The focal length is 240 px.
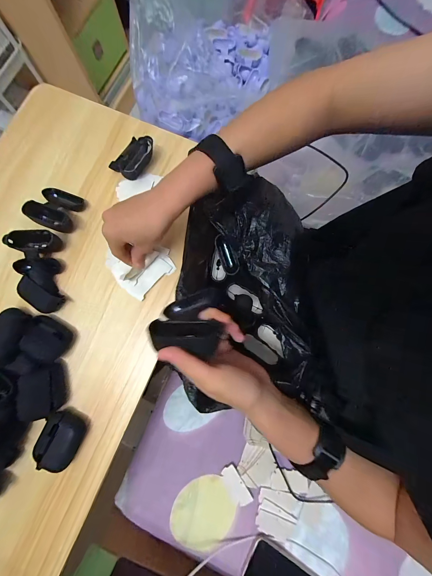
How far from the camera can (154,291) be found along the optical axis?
36.1 cm

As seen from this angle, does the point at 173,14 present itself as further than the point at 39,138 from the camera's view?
Yes

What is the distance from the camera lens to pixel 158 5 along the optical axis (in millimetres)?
513

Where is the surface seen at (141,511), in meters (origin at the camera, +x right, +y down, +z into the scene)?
(-0.134, 0.398, 0.437)

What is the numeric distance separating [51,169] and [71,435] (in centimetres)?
40.8

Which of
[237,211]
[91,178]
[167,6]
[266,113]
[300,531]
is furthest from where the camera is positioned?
[167,6]

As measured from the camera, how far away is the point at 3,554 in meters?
0.30

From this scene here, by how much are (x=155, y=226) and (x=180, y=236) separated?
0.320 ft

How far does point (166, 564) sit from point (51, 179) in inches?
25.94

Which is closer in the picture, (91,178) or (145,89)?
(91,178)

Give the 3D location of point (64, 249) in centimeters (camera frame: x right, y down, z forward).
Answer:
(-23.5, -6.1, 36.7)

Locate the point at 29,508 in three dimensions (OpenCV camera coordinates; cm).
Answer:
(-23.7, 28.0, 30.8)

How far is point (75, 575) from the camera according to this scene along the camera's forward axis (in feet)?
1.14

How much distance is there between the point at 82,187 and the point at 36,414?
336 mm

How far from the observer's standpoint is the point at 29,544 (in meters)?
0.30

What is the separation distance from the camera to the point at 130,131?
38.4 centimetres

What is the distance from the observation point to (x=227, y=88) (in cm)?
61.7

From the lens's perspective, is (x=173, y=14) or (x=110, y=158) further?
(x=173, y=14)

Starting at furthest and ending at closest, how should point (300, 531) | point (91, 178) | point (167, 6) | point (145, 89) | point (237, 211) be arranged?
point (145, 89) → point (167, 6) → point (300, 531) → point (91, 178) → point (237, 211)

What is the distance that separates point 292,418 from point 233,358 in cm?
8.0

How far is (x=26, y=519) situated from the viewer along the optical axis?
0.31 m

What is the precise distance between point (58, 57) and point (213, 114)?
731mm

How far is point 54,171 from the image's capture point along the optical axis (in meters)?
0.39
